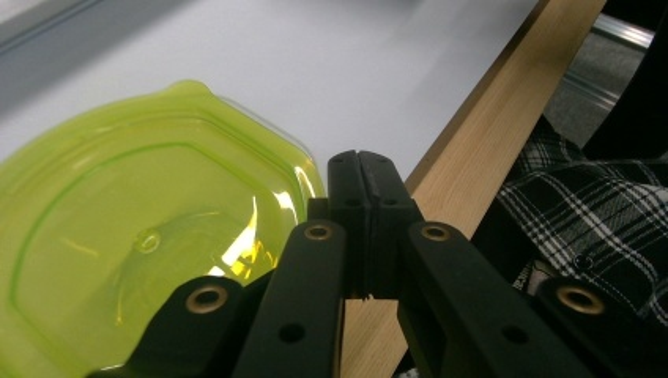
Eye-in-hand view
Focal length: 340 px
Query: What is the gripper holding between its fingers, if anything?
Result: nothing
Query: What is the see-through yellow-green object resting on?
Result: a white surface
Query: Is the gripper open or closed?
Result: The gripper is closed, with its fingertips pressed together.
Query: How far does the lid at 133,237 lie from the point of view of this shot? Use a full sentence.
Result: The camera sees the lid at 133,237 at a depth of 6.2 in.
